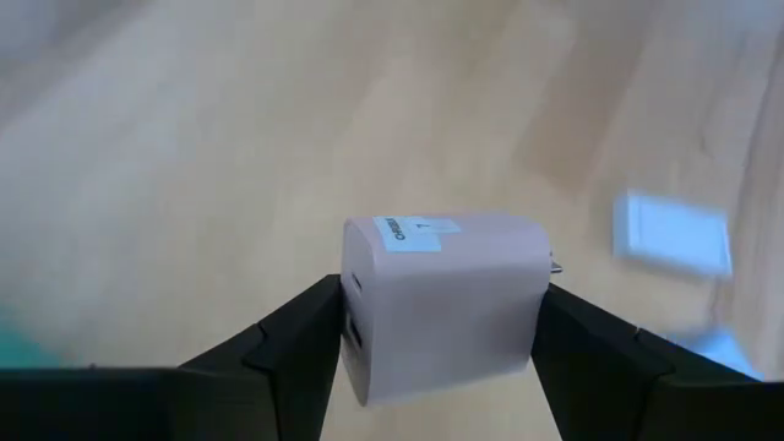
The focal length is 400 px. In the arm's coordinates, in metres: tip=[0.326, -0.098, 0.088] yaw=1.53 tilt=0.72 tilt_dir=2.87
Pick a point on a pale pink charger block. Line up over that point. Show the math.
Pale pink charger block: pixel (444, 304)
Going straight down, the gripper lands at: (432, 293)
Error right in the image ≈ -0.005 m (measured parallel to the ground, though from here the point appears right of the landing spot)
Error up in the image ≈ -0.006 m
Image right, in the arm's axes = (cos(yaw), sin(yaw)) = (cos(1.53), sin(1.53)) = (0.041, 0.999)
Image up, in the arm's axes = (-sin(yaw), cos(yaw)) = (-0.999, 0.041)
Move = error right × image right + error up × image up = -0.005 × (0.041, 0.999) + (-0.006) × (-0.999, 0.041) = (0.006, -0.005) m
New position = tip + move = (0.326, -0.098) + (0.006, -0.005) = (0.332, -0.103) m
Length of the move = √(0.006² + (-0.005)²) = 0.008 m
Lined up to begin with (within 0.02 m)? 0.008 < 0.02, so yes
